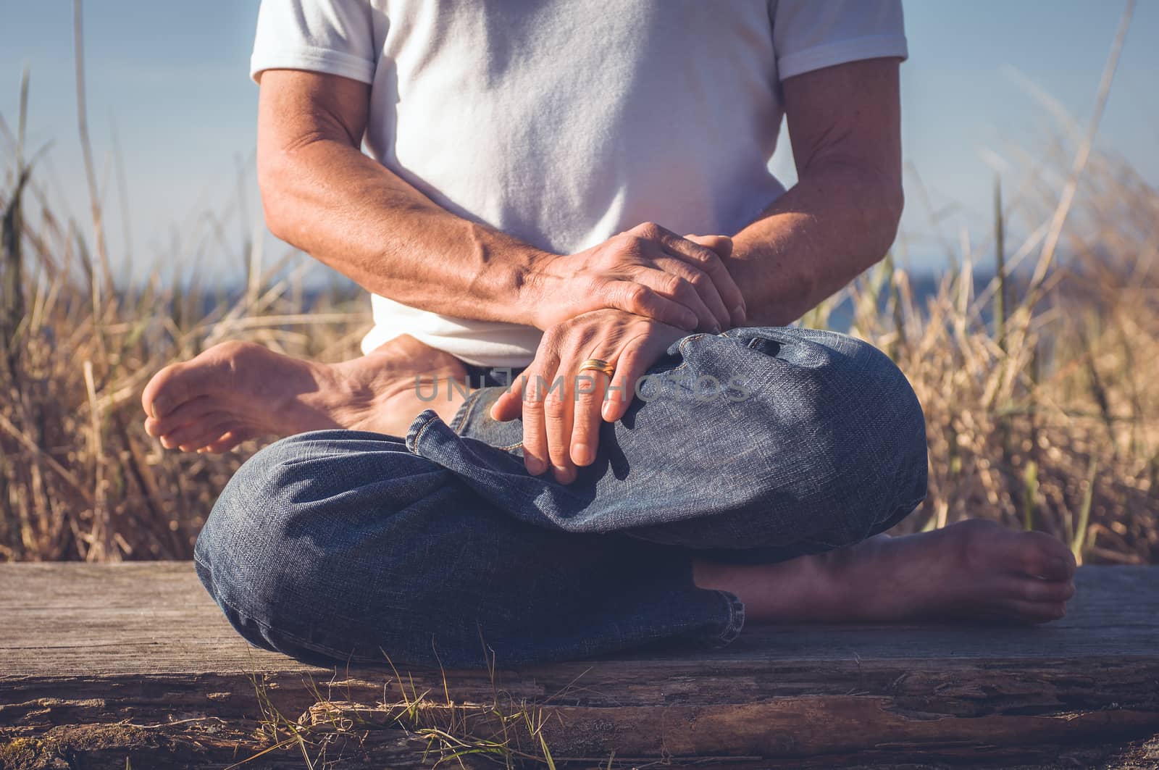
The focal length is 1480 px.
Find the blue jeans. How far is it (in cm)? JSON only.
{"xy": [571, 543], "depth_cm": 112.1}
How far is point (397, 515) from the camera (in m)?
1.08
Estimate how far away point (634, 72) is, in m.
1.28
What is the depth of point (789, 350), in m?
1.09
